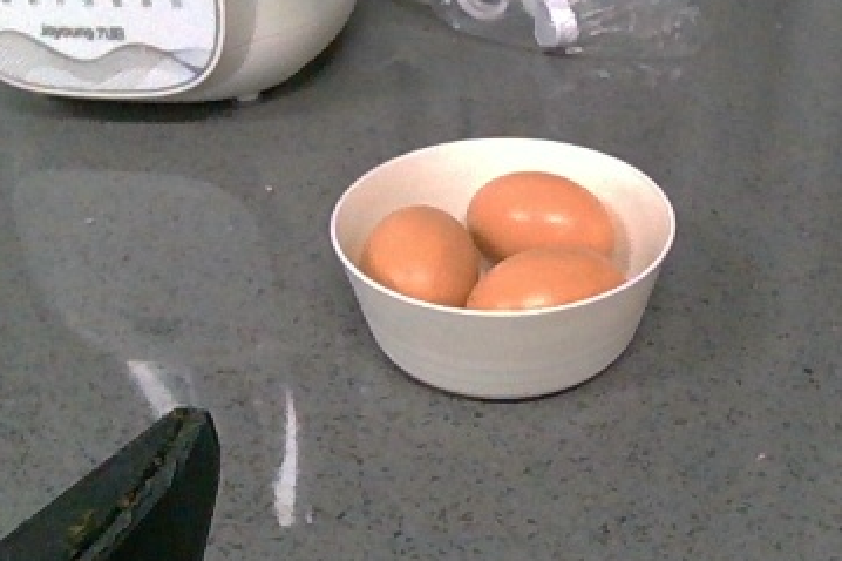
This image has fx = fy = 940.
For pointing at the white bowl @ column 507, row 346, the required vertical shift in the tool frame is down.
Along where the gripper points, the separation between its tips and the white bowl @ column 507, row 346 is 153 mm.
